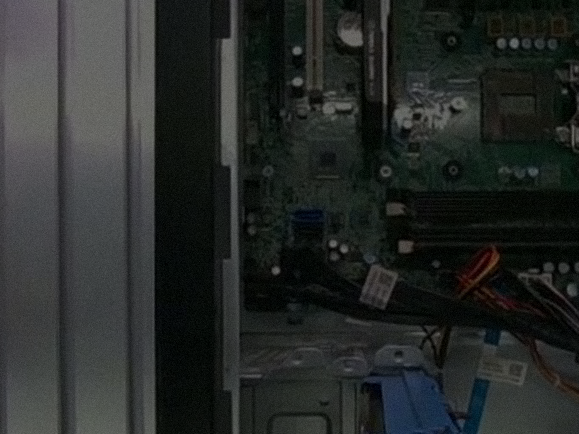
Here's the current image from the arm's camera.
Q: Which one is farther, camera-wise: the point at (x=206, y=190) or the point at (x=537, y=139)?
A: The point at (x=537, y=139).
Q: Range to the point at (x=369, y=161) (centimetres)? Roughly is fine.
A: Approx. 39 centimetres.
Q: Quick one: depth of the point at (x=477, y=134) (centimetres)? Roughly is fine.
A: Approx. 39 centimetres.
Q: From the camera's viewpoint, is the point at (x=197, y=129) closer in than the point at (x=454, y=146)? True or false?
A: True.
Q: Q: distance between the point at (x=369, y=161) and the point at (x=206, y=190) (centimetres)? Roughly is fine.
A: Approx. 18 centimetres.
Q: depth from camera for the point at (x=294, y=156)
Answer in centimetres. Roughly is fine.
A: Approx. 39 centimetres.
